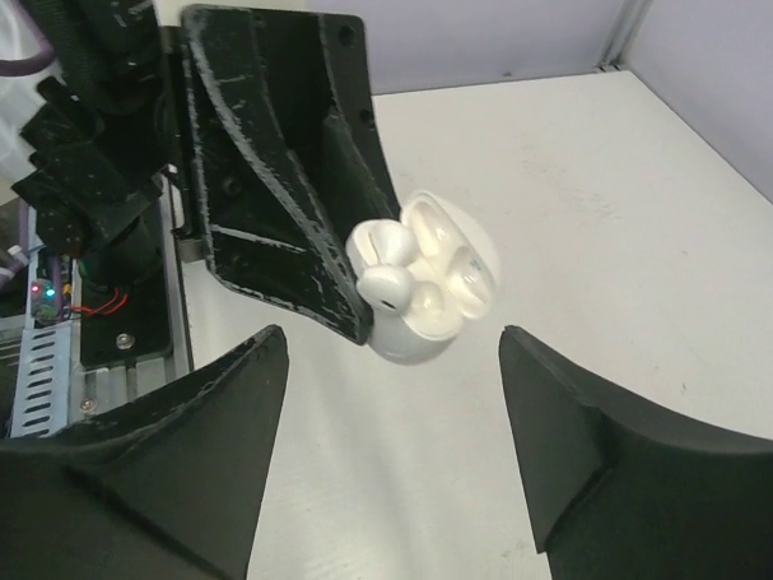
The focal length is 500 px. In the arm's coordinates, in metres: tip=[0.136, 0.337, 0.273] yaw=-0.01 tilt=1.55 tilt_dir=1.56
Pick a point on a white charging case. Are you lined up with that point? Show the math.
White charging case: at (455, 270)
Where the gripper would land if it went straight down: (394, 336)
Offset right in the picture: about 0.018 m
Offset up in the picture: about 0.020 m
Picture right, in the arm's axes = (cos(yaw), sin(yaw)) = (cos(-0.01), sin(-0.01)) = (1.000, -0.010)
Picture up, in the arm's axes = (-sin(yaw), cos(yaw)) = (0.010, 1.000)
Move = offset right * picture right + offset up * picture up = 0.018 * (1.000, -0.010) + 0.020 * (0.010, 1.000) = (0.018, 0.020) m
New position = tip + move = (0.136, 0.337) + (0.018, 0.020) = (0.154, 0.357) m
Length of the move = sqrt(0.018^2 + 0.020^2) = 0.027 m
Lined up (within 0.02 m)? 0.027 >= 0.02, so no
